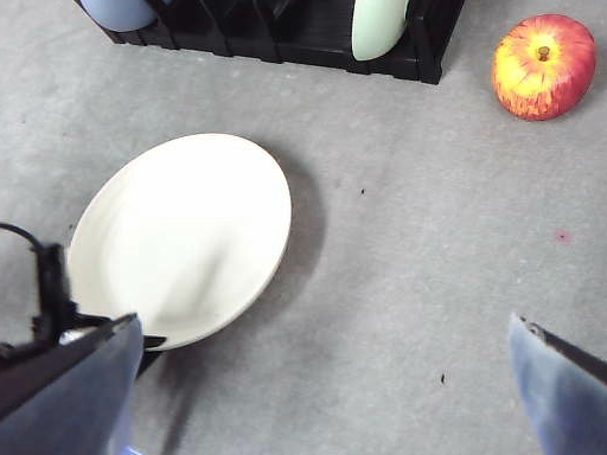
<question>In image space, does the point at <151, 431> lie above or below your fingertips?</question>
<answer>below</answer>
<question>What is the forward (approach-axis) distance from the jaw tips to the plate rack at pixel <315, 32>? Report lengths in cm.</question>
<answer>44.5 cm</answer>
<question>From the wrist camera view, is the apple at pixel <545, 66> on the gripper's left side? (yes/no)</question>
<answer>no</answer>
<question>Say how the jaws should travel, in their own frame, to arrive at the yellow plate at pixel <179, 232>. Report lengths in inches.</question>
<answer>5.6 in left, then 4.4 in down, then 13.2 in forward</answer>
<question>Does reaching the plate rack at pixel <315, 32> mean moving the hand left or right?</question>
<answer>left</answer>
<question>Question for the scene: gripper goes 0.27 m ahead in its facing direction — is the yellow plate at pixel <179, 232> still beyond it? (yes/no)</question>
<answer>yes</answer>
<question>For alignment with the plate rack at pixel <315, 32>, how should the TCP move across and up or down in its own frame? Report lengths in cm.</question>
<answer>2.1 cm left, then 5.8 cm up</answer>
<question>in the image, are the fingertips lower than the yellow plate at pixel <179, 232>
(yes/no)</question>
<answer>yes</answer>
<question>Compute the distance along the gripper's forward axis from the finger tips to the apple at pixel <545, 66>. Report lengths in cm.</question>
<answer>27.2 cm</answer>
